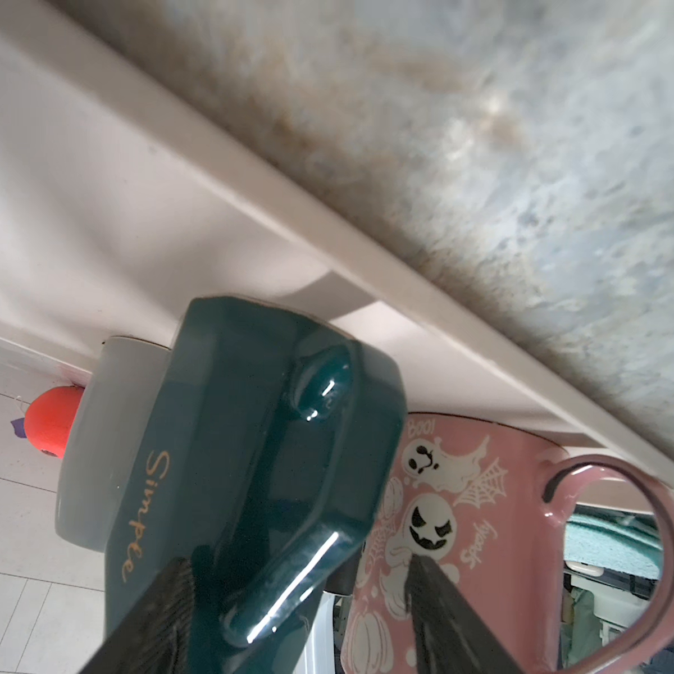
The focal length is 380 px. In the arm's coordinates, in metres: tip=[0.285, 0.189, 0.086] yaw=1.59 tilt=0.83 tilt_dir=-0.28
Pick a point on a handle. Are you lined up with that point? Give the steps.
Handle: pixel (672, 605)
Going straight down, the gripper lands at: (366, 316)
Gap right in the image ≈ 0.113 m
Gap up in the image ≈ -0.023 m
Image right, in the arm's axes = (cos(yaw), sin(yaw)) = (cos(1.59), sin(1.59)) = (-0.019, 1.000)
Image up, in the arm's axes = (-sin(yaw), cos(yaw)) = (-1.000, -0.019)
Move = gap right · image right + gap up · image up = 0.113 · (-0.019, 1.000) + (-0.023) · (-1.000, -0.019) = (0.021, 0.113) m
Target = tip + move = (0.285, 0.189) + (0.021, 0.113) = (0.306, 0.302) m
Distance to move = √(0.021² + 0.113²) = 0.115 m
Lined up (within 0.02 m)? 0.115 ≥ 0.02, so no
